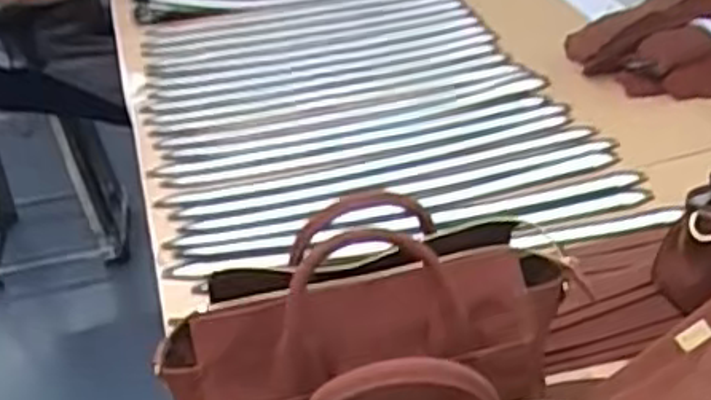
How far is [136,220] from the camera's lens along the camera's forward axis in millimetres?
2197

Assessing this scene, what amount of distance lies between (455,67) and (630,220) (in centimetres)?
51.3

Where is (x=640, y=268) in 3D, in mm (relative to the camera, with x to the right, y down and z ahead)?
(297, 71, 920)

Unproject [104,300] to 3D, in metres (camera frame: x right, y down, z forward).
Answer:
(-0.594, 0.241, 2.238)

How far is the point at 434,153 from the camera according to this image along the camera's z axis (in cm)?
124.3

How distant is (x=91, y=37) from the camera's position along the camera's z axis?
1.879 meters

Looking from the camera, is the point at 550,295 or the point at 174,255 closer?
the point at 550,295

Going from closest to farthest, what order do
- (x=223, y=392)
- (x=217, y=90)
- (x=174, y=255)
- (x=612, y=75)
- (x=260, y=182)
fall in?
1. (x=223, y=392)
2. (x=174, y=255)
3. (x=260, y=182)
4. (x=612, y=75)
5. (x=217, y=90)

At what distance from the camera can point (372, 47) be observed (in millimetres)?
1626

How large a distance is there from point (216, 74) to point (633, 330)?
2.818 ft

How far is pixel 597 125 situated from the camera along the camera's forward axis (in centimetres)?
124.3

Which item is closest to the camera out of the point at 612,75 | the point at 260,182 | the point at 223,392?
the point at 223,392

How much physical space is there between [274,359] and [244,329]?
29 mm

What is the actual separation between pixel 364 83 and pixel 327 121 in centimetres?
17.3

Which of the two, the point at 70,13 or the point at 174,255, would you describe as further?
the point at 70,13

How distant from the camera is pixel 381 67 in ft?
5.034

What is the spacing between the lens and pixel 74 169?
220.0 cm

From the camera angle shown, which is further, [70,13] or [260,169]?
[70,13]

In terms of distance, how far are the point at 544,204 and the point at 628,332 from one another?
26.1cm

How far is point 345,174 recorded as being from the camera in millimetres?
1209

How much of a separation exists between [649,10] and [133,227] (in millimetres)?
1363

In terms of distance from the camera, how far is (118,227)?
227.1 cm

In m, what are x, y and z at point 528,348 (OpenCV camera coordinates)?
(0.125, 0.108, 0.645)
